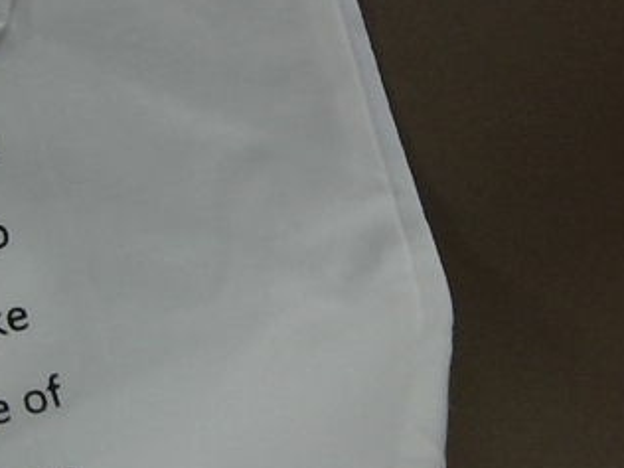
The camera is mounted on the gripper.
> Guess how far the spot at pixel (549, 160) is from the lens. (in centimeters)
22.8
> Any idea how far the spot at pixel (433, 234) is from the spot at pixel (149, 162), in centimeters?
7.3
> Quick one: depth of the spot at pixel (433, 234), in centimeters?
23.0
> I want to know how far the spot at pixel (393, 170) is from the camera. (in centimeters)
22.6
> The spot at pixel (549, 160) from the spot at pixel (419, 352), distance, in centimeters?
5.7
